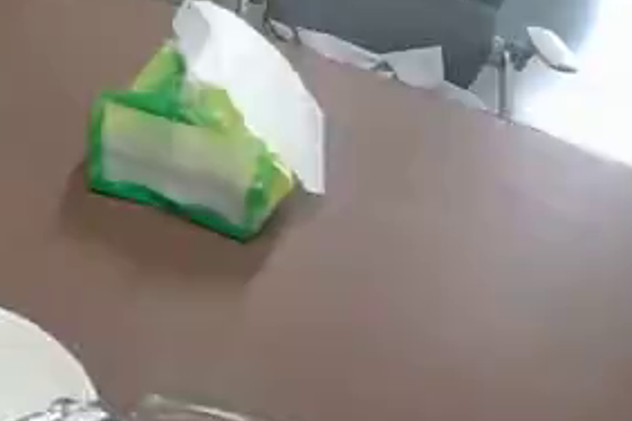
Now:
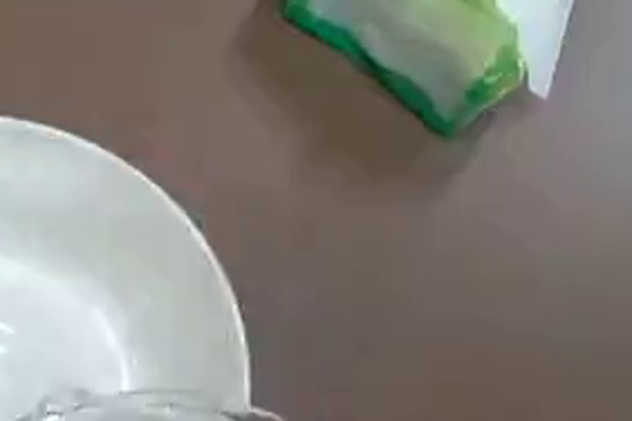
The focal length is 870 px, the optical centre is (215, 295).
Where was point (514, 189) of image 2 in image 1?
[316, 264]
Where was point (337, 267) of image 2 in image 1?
[173, 349]
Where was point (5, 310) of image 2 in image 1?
out of view
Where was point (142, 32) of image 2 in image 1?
out of view
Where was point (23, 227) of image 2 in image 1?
out of view
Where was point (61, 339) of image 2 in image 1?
out of view
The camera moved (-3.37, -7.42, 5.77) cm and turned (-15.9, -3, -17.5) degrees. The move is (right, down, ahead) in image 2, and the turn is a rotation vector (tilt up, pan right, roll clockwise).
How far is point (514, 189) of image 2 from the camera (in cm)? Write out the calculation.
Match in image 1: (316, 264)
Lens distortion: small
Without the rotation = (316, 264) rotated by (15.9, 3, 17.5) degrees = (411, 58)
Parallax in y = 58 - 189 = -131 px
Pixels from centre = 58 - 295 = -237 px
Depth = (focal length · move down - pixels from centre · move ahead) / parallax = (870 · (-7.42) - (-237) · 5.77) / (-131) = (-6455.4 - (-1367.49)) / (-131) = -5087.91 / (-131) = 38.8 cm
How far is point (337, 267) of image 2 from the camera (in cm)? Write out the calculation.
Match in image 1: (173, 349)
Lens distortion: small
Without the rotation = (173, 349) rotated by (15.9, 3, 17.5) degrees = (240, 100)
Parallax in y = 100 - 267 = -167 px
Pixels from centre = 100 - 295 = -195 px
Depth = (focal length · move down - pixels from centre · move ahead) / parallax = (870 · (-7.42) - (-195) · 5.77) / (-167) = (-6455.4 - (-1125.15)) / (-167) = -5330.25 / (-167) = 31.9 cm
